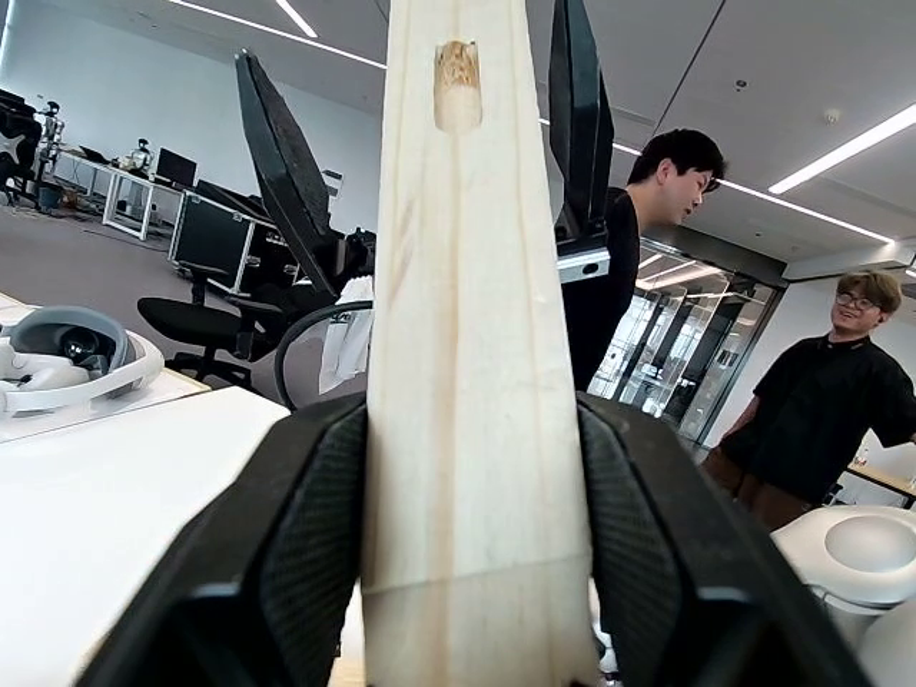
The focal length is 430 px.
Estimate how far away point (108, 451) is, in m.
0.54
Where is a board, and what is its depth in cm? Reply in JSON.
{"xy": [478, 557], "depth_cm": 7.2}
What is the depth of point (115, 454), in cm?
53.8
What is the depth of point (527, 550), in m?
0.07
